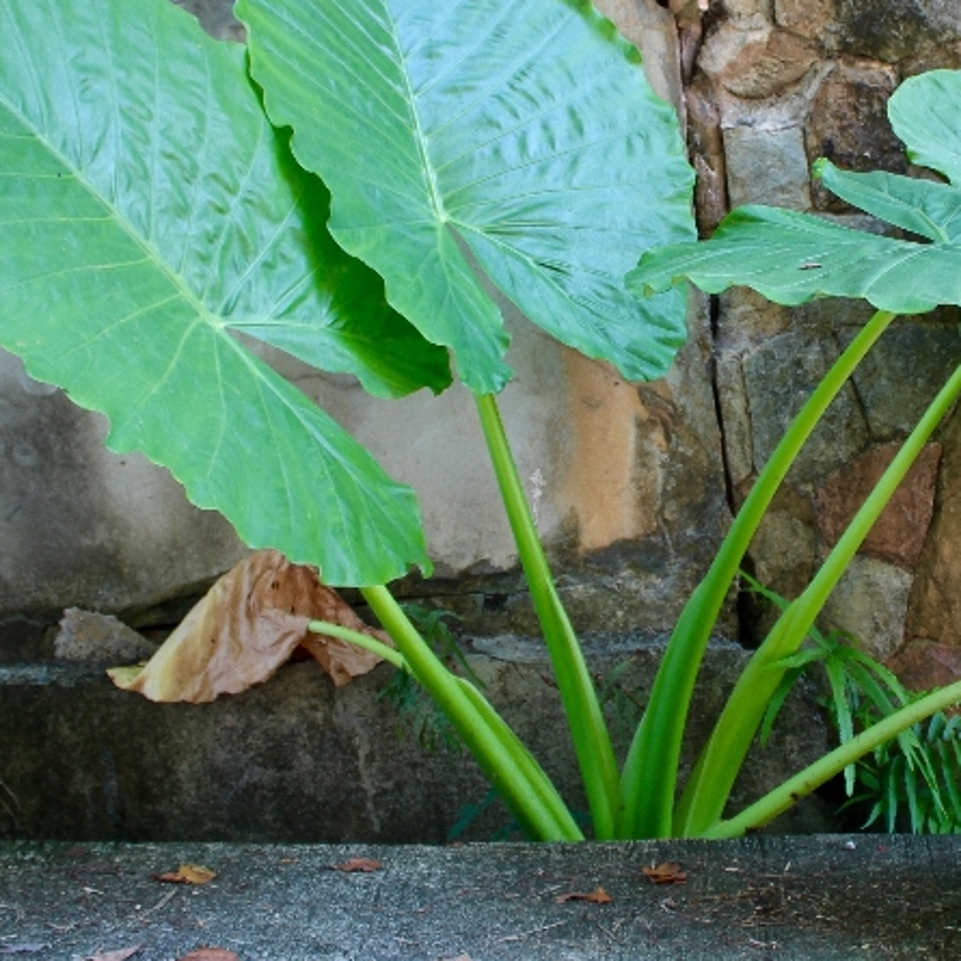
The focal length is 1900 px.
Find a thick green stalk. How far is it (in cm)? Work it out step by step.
Pixel: (705, 612)
Opposite edges: (627, 832), (877, 314)
Size in the image = sqrt((877 - 627)**2 + (832 - 314)**2) = 575 px
Real size ~ 42.9 cm
Depth = focal length * real size / size in the image = 1900 * 42.9 / 575 = 141.8 cm
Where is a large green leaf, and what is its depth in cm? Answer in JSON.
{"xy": [117, 219], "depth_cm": 127.8}
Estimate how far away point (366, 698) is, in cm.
155.6
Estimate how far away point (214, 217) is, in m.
1.333
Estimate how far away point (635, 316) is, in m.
1.440
